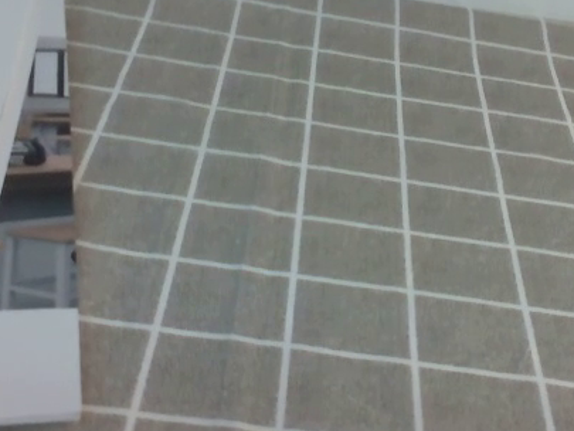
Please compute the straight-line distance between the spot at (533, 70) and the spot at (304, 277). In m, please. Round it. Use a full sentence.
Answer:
The distance of the spot at (533, 70) from the spot at (304, 277) is about 0.24 meters.
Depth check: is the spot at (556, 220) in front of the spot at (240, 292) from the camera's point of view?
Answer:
no
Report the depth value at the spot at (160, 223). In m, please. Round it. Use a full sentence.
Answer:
The spot at (160, 223) has a depth from the camera of 0.36 meters.
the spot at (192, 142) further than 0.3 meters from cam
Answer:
yes
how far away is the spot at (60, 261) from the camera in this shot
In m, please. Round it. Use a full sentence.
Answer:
The distance between the lens and the spot at (60, 261) is 0.33 meters.
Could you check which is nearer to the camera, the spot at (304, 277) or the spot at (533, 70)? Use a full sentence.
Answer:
Of the spot at (304, 277) and the spot at (533, 70), the one in front from the camera's view is the spot at (304, 277).
